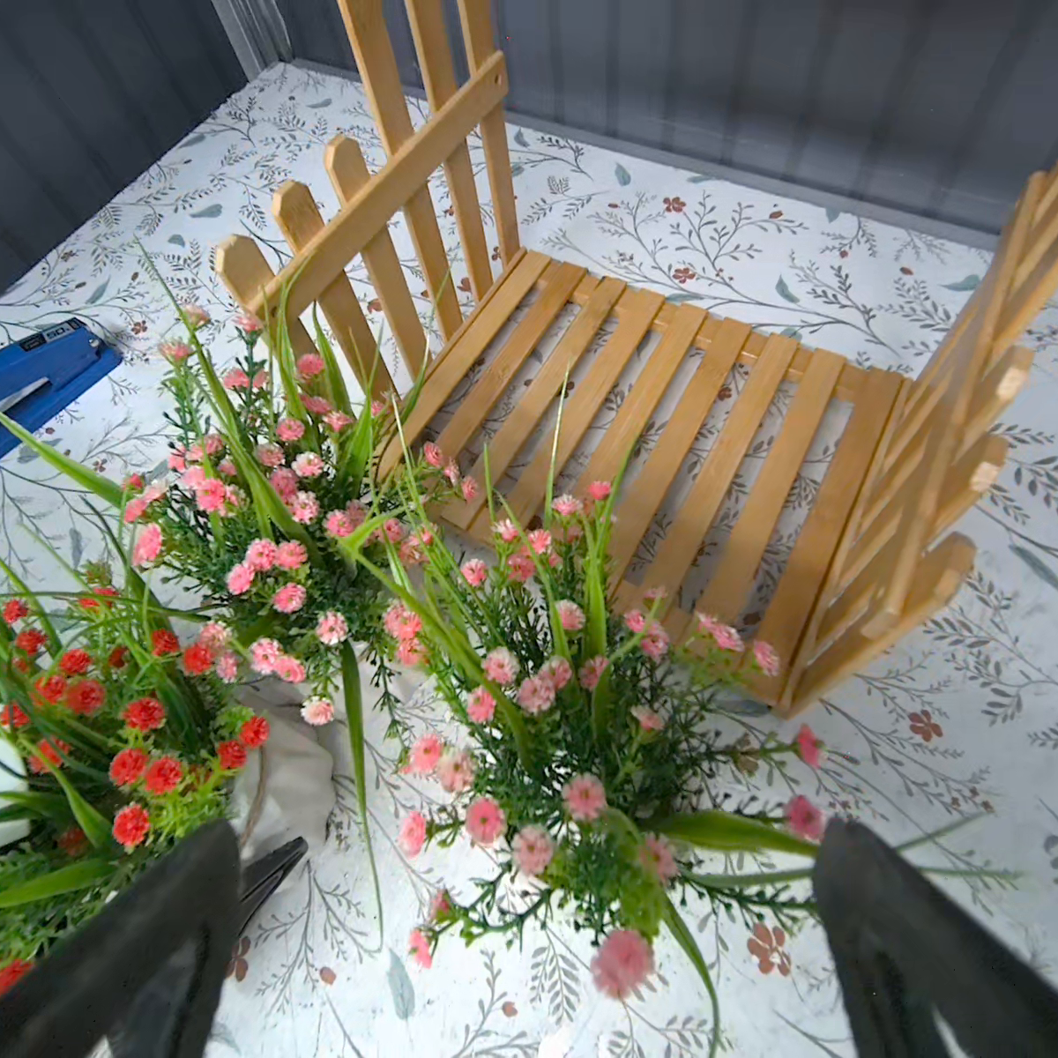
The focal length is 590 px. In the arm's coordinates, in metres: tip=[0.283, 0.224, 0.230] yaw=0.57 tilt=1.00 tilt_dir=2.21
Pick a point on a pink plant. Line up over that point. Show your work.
Pink plant: at (584, 791)
Where the gripper would land: (571, 876)
Offset right in the image ≈ 0.005 m
Offset up in the image ≈ 0.017 m
Image right, in the arm's axes = (cos(yaw), sin(yaw)) = (cos(0.57), sin(0.57)) = (0.842, 0.540)
Image up, in the arm's axes = (-sin(yaw), cos(yaw)) = (-0.540, 0.842)
Move = offset right * image right + offset up * image up = 0.005 * (0.842, 0.540) + 0.017 * (-0.540, 0.842) = (-0.005, 0.017) m
Goal = tip + move = (0.283, 0.224) + (-0.005, 0.017) = (0.278, 0.241) m
Length of the move = sqrt((-0.005)^2 + 0.017^2) = 0.018 m
Lined up before the move (within 0.02 m)? 0.018 < 0.02, so yes
